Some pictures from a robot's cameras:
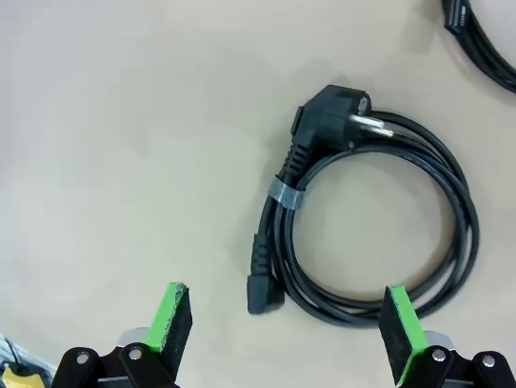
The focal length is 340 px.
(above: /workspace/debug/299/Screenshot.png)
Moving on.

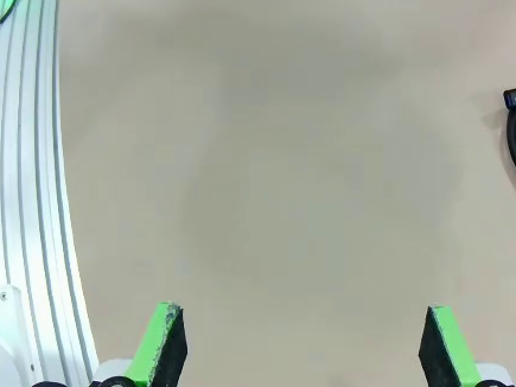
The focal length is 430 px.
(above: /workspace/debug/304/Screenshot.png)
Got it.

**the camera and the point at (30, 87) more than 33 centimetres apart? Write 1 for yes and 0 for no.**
1

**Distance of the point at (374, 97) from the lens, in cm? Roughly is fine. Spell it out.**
thirty-seven centimetres

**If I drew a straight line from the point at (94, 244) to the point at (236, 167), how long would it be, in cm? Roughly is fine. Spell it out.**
thirteen centimetres

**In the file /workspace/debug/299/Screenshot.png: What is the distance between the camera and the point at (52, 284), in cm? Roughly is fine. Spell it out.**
twenty-seven centimetres

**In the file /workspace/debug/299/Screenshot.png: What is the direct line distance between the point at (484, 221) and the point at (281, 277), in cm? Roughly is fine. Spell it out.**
sixteen centimetres

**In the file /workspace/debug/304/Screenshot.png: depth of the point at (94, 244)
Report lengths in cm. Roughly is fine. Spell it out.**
thirty-three centimetres

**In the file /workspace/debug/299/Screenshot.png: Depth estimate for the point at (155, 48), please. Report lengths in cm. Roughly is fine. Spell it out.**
twenty-two centimetres

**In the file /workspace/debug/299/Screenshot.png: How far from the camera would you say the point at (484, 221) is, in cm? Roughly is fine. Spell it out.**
twenty-two centimetres

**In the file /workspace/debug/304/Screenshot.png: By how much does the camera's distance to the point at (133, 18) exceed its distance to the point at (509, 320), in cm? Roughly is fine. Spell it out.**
twelve centimetres

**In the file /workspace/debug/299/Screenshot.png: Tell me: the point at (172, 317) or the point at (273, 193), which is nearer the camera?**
the point at (172, 317)

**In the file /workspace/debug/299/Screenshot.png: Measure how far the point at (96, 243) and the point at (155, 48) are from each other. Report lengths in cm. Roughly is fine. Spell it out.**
sixteen centimetres

